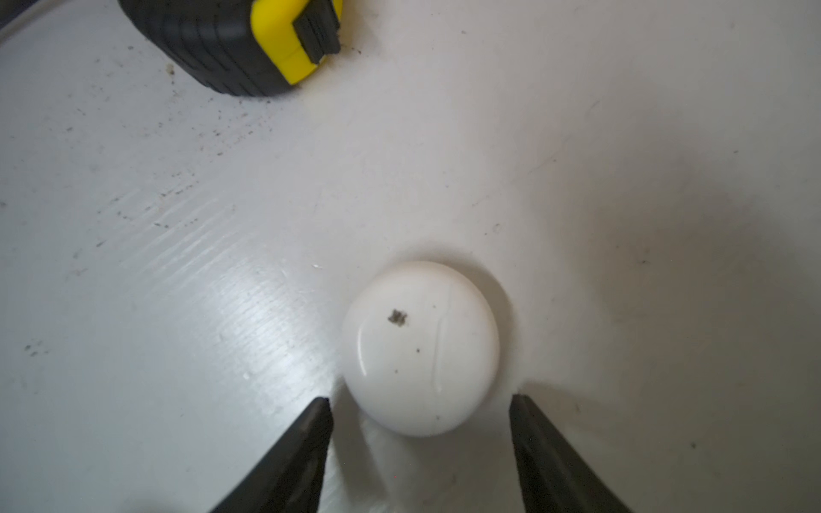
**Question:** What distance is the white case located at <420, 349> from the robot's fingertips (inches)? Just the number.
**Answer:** 0.8

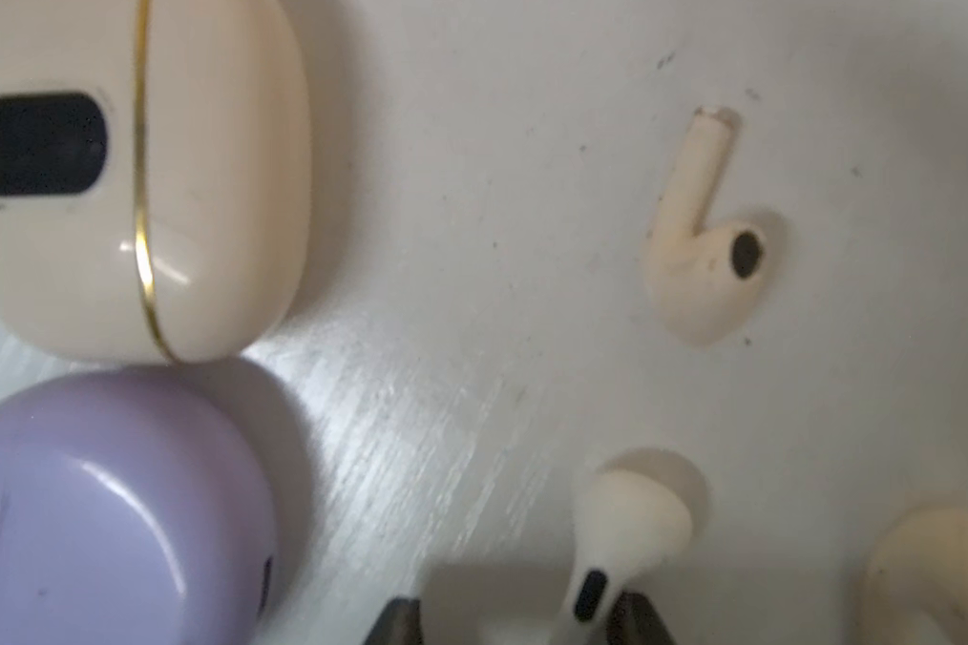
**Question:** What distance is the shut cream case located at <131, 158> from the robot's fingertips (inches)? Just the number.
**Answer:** 3.2

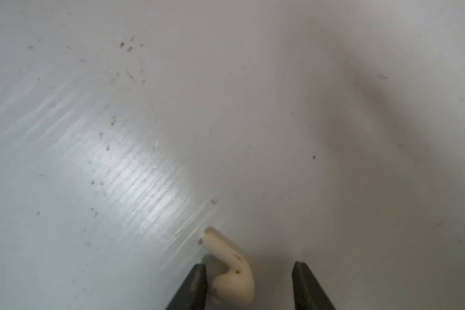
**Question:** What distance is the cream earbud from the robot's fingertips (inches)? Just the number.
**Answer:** 0.3

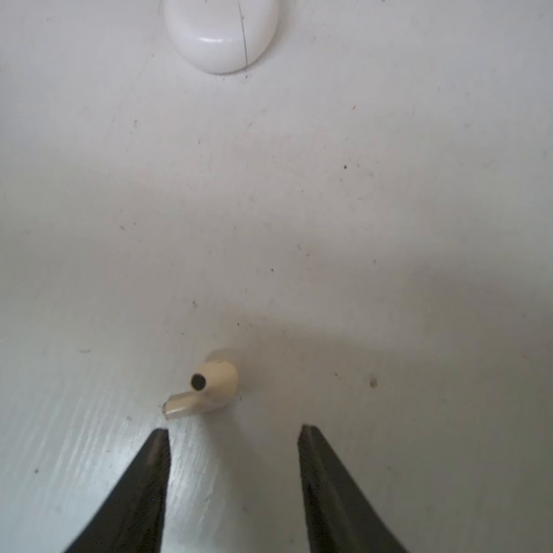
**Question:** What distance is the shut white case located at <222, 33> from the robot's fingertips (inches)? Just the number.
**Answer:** 5.6

